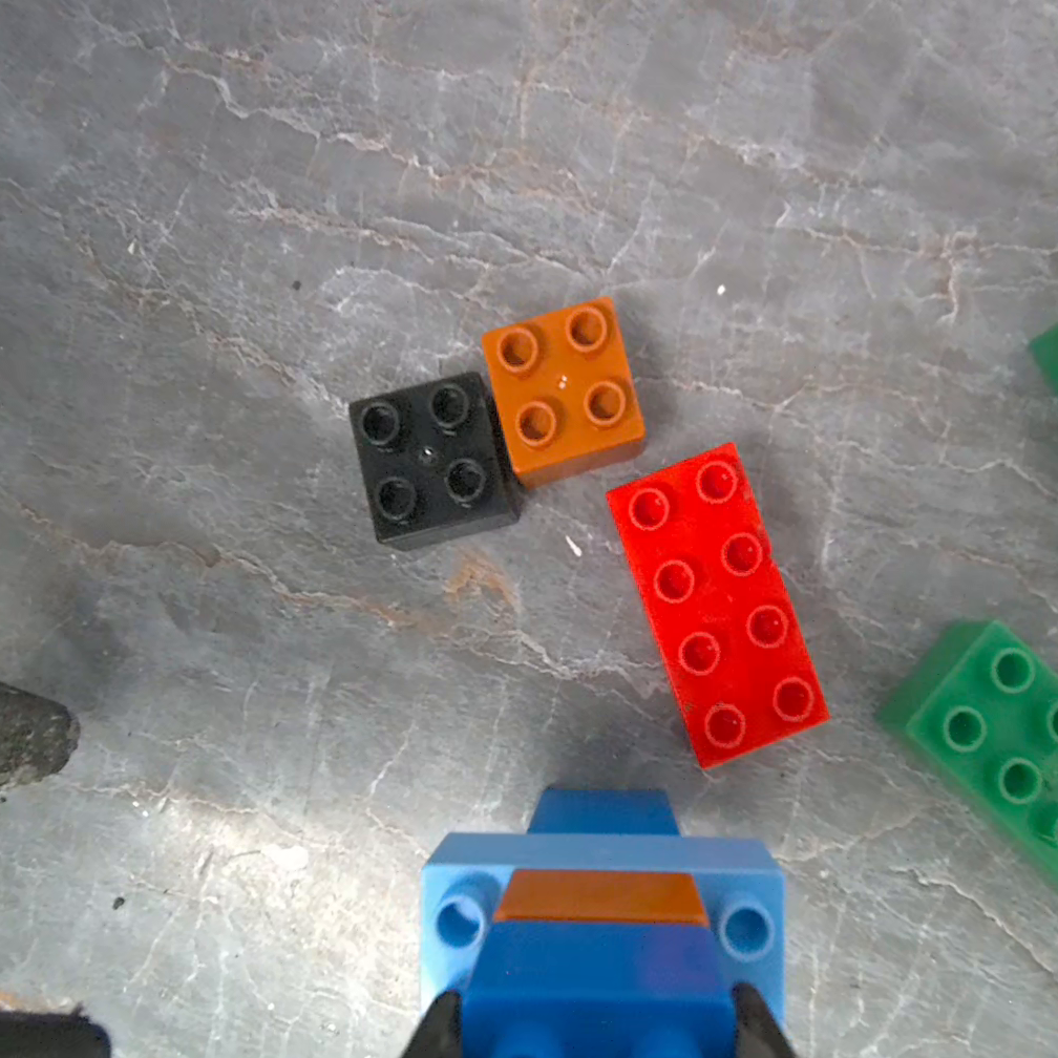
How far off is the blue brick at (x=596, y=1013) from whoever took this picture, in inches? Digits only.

3.2

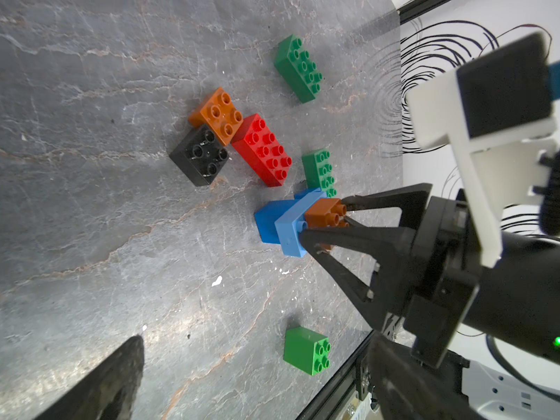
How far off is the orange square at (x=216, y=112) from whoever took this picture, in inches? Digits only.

7.2

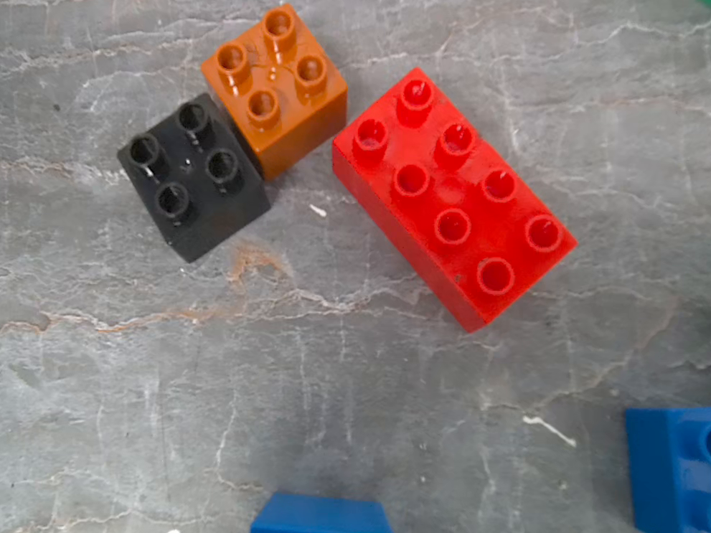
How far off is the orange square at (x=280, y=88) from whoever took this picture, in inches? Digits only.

5.4

